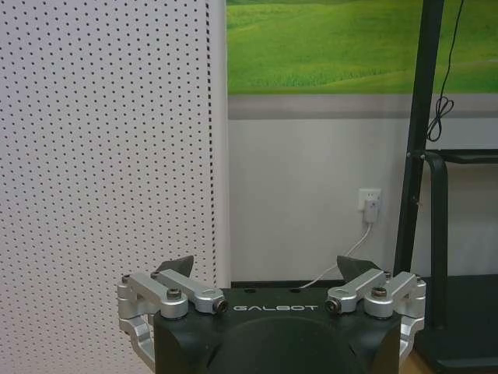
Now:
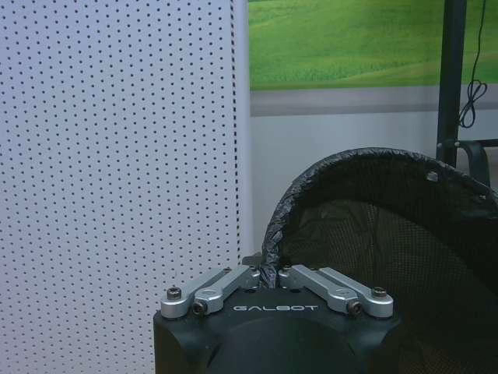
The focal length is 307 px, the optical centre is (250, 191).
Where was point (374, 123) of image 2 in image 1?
[351, 128]
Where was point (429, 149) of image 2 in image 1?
[400, 157]
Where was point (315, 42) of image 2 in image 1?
[297, 48]
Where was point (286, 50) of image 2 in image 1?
[269, 55]
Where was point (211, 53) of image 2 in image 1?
[189, 91]
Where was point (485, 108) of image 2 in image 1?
[454, 117]
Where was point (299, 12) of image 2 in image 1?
[283, 17]
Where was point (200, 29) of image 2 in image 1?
[179, 69]
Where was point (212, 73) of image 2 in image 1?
[190, 110]
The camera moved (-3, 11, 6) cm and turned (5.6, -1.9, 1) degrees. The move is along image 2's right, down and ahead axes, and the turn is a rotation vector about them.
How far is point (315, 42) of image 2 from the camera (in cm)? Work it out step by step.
Match in image 1: (297, 48)
Lens distortion: small
Without the rotation = (297, 48) rotated by (-5.6, 1.9, -1) degrees = (303, 82)
Disparity in y = 82 - 42 = 40 px
Pixels from centre = 82 - 191 = -109 px
Depth = (focal length · move down - pixels from centre · move ahead) / disparity = (307 · 11 - (-109) · 6) / 40 = (3377 - (-654)) / 40 = 4031 / 40 = 100.8 cm
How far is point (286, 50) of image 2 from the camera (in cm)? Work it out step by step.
Match in image 1: (269, 55)
Lens distortion: small
Without the rotation = (269, 55) rotated by (-5.6, 1.9, -1) degrees = (276, 89)
Disparity in y = 89 - 50 = 39 px
Pixels from centre = 89 - 191 = -102 px
Depth = (focal length · move down - pixels from centre · move ahead) / disparity = (307 · 11 - (-102) · 6) / 39 = (3377 - (-612)) / 39 = 3989 / 39 = 102.3 cm
